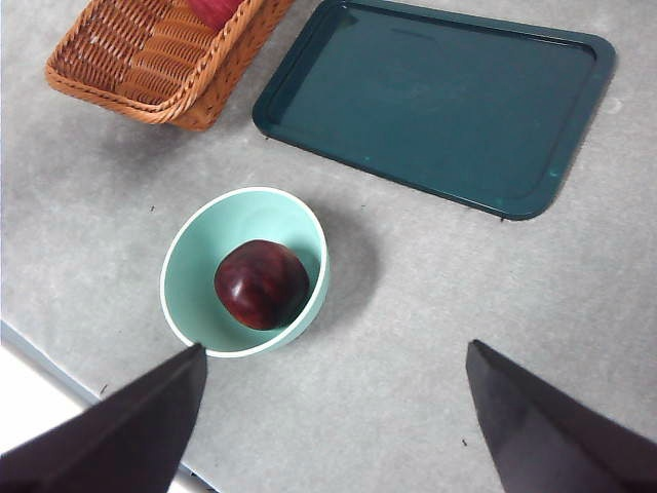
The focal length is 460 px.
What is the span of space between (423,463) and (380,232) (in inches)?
6.26

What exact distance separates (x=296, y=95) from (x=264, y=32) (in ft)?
0.265

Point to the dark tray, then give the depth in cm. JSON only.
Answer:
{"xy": [436, 98], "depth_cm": 37.7}

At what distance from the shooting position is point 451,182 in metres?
0.343

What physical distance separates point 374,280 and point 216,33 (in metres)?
0.312

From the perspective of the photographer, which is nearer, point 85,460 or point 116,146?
point 85,460

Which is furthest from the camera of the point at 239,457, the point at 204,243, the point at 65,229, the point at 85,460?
the point at 65,229

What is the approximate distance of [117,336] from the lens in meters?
0.381

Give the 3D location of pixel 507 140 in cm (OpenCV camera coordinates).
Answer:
(12.7, -7.8, 34.5)

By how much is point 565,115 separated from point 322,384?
0.260m

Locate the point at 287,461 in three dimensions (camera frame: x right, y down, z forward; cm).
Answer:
(-3.2, 14.2, 30.5)

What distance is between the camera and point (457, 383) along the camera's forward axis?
0.965ft

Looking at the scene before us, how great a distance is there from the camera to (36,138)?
0.508 metres

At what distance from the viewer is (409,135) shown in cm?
37.1

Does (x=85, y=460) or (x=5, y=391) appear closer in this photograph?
(x=85, y=460)

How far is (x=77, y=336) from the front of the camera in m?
0.392

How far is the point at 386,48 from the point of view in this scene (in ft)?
1.354

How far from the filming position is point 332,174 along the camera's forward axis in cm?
38.3
